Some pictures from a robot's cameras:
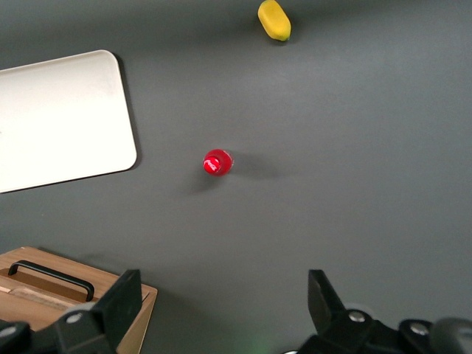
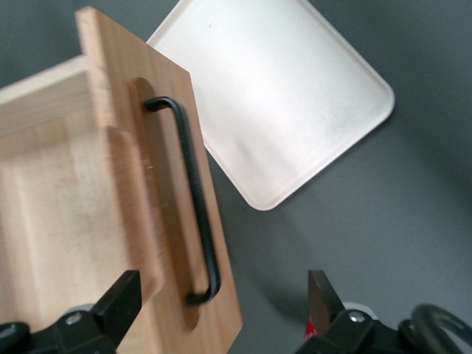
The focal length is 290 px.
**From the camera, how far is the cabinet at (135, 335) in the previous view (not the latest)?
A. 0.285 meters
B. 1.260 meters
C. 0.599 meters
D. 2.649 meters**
C. 0.599 meters

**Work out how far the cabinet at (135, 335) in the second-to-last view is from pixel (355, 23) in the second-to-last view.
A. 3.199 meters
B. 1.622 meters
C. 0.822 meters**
C. 0.822 meters

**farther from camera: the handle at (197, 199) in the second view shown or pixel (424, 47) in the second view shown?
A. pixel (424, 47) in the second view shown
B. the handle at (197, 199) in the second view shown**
A. pixel (424, 47) in the second view shown

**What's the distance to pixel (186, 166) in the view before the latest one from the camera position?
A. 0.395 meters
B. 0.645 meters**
B. 0.645 meters

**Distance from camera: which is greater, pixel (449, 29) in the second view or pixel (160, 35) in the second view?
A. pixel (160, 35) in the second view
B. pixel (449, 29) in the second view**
A. pixel (160, 35) in the second view

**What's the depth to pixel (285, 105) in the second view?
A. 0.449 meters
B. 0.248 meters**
A. 0.449 meters

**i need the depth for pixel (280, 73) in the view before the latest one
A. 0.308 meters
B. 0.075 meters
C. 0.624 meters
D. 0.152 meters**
C. 0.624 meters

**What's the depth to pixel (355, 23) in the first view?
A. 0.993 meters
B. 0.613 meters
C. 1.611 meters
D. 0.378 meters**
B. 0.613 meters

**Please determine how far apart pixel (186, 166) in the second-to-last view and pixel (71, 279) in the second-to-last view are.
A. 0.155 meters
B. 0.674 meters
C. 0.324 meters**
C. 0.324 meters

